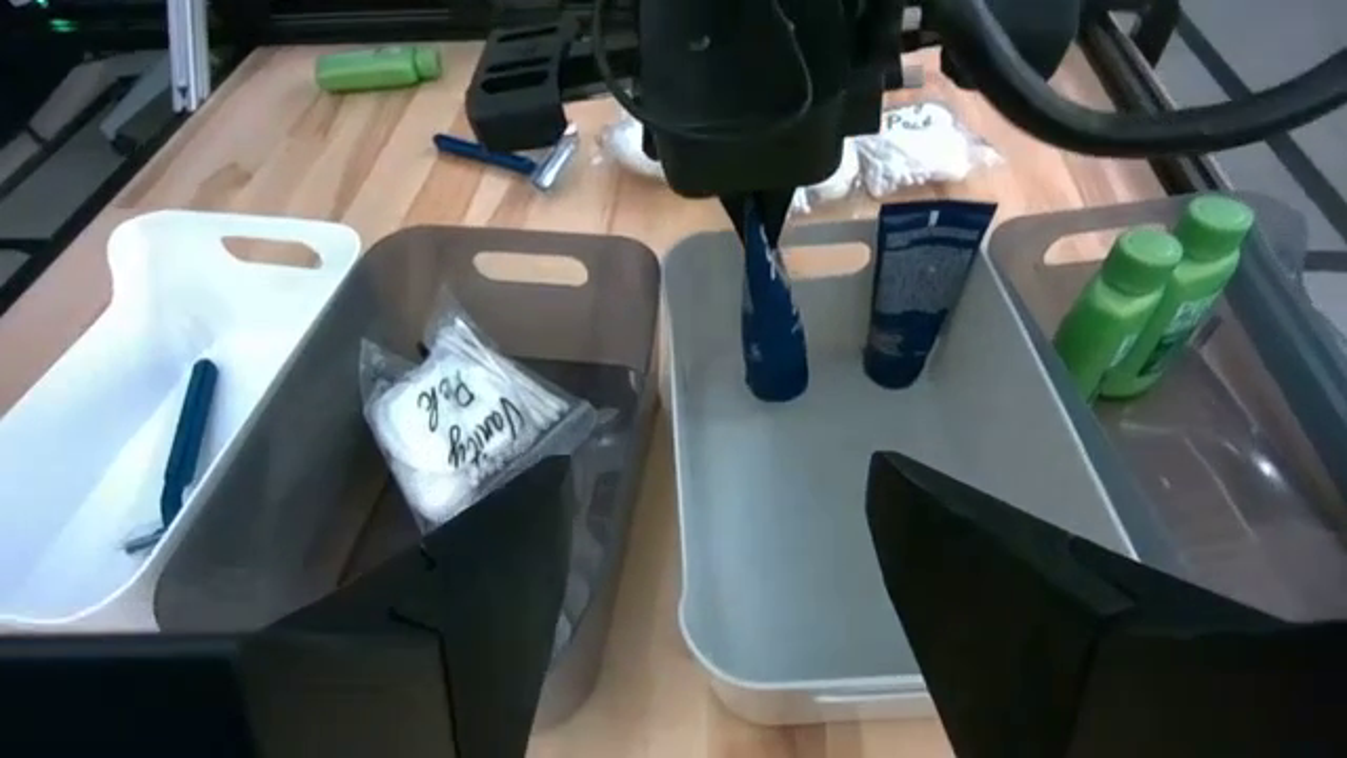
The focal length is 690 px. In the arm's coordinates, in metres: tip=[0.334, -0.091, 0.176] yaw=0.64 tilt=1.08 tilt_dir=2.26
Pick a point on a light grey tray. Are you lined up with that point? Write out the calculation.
Light grey tray: at (777, 548)
Spot straight below the gripper: (740, 692)
Offset right in the image ≈ 0.020 m
Offset up in the image ≈ 0.081 m
Image right, in the arm's axes = (cos(yaw), sin(yaw)) = (cos(0.64), sin(0.64)) = (0.802, 0.597)
Image up, in the arm's axes = (-sin(yaw), cos(yaw)) = (-0.597, 0.802)
Move = offset right * image right + offset up * image up = 0.020 * (0.802, 0.597) + 0.081 * (-0.597, 0.802) = (-0.032, 0.077) m
Target = tip + move = (0.334, -0.091) + (-0.032, 0.077) = (0.302, -0.014) m
Distance to move = sqrt((-0.032)^2 + 0.077^2) = 0.083 m
Lined up (within 0.02 m)? 0.083 >= 0.02, so no
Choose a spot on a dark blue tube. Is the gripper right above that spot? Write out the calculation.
Dark blue tube: at (771, 325)
Spot straight below the gripper: (740, 692)
Offset right in the image ≈ 0.023 m
Offset up in the image ≈ 0.150 m
Image right, in the arm's axes = (cos(yaw), sin(yaw)) = (cos(0.64), sin(0.64)) = (0.802, 0.597)
Image up, in the arm's axes = (-sin(yaw), cos(yaw)) = (-0.597, 0.802)
Move = offset right * image right + offset up * image up = 0.023 * (0.802, 0.597) + 0.150 * (-0.597, 0.802) = (-0.071, 0.134) m
Target = tip + move = (0.334, -0.091) + (-0.071, 0.134) = (0.263, 0.043) m
Distance to move = sqrt((-0.071)^2 + 0.134^2) = 0.152 m
Lined up (within 0.02 m)? 0.152 >= 0.02, so no
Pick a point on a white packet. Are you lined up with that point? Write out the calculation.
White packet: at (453, 430)
Spot straight below the gripper: (740, 692)
Offset right in the image ≈ -0.117 m
Offset up in the image ≈ 0.121 m
Image right, in the arm's axes = (cos(yaw), sin(yaw)) = (cos(0.64), sin(0.64)) = (0.802, 0.597)
Image up, in the arm's axes = (-sin(yaw), cos(yaw)) = (-0.597, 0.802)
Move = offset right * image right + offset up * image up = -0.117 * (0.802, 0.597) + 0.121 * (-0.597, 0.802) = (-0.166, 0.027) m
Target = tip + move = (0.334, -0.091) + (-0.166, 0.027) = (0.168, -0.064) m
Distance to move = sqrt((-0.166)^2 + 0.027^2) = 0.168 m
Lined up (within 0.02 m)? 0.168 >= 0.02, so no
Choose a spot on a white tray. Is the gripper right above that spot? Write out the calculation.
White tray: at (125, 266)
Spot straight below the gripper: (740, 692)
Offset right in the image ≈ -0.294 m
Offset up in the image ≈ 0.206 m
Image right, in the arm's axes = (cos(yaw), sin(yaw)) = (cos(0.64), sin(0.64)) = (0.802, 0.597)
Image up, in the arm's axes = (-sin(yaw), cos(yaw)) = (-0.597, 0.802)
Move = offset right * image right + offset up * image up = -0.294 * (0.802, 0.597) + 0.206 * (-0.597, 0.802) = (-0.359, -0.010) m
Target = tip + move = (0.334, -0.091) + (-0.359, -0.010) = (-0.025, -0.101) m
Distance to move = sqrt((-0.359)^2 + (-0.010)^2) = 0.359 m
Lined up (within 0.02 m)? 0.359 >= 0.02, so no
